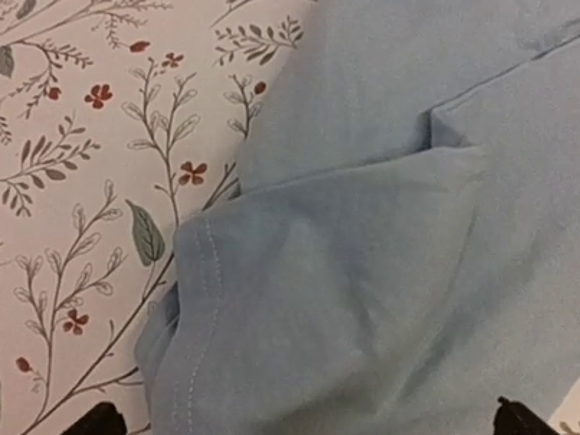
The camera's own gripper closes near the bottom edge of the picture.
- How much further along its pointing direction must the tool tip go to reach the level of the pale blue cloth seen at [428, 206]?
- 0.083 m
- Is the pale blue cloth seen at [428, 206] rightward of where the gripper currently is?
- yep
